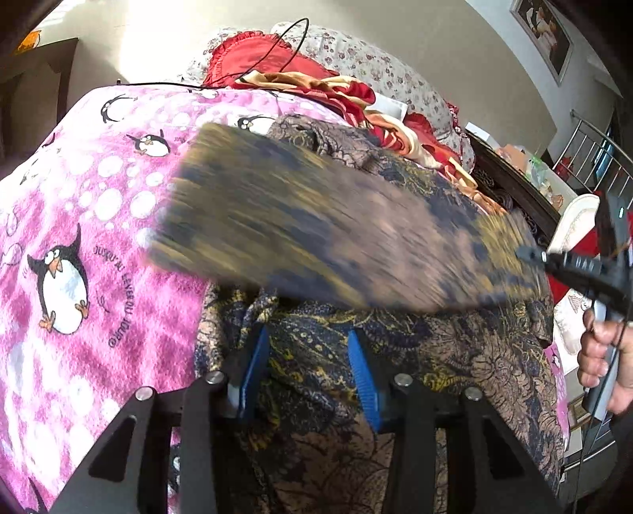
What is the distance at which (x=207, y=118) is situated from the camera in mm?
198

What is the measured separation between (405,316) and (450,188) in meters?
0.249

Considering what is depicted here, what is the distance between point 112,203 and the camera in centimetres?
10.9

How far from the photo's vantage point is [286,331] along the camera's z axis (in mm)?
124

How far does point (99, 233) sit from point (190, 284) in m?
0.064

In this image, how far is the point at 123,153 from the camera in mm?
130

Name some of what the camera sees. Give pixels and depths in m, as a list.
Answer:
- pink bed [99, 237]: 0.096 m

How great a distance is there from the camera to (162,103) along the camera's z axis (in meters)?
0.184

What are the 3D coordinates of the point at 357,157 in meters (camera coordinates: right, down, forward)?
(0.052, -0.115, 0.225)

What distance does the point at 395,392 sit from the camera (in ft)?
0.236

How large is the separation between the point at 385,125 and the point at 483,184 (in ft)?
3.755

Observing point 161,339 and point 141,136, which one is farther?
point 141,136

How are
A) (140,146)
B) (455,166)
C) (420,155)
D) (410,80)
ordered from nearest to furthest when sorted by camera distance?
(140,146) < (420,155) < (455,166) < (410,80)

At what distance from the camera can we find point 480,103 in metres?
0.972

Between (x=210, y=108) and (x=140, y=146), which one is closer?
(x=140, y=146)

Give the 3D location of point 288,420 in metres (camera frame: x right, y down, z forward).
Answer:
(-0.008, 0.067, 0.093)

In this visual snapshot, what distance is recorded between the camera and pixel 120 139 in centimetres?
13.7

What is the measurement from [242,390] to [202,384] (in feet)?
0.047
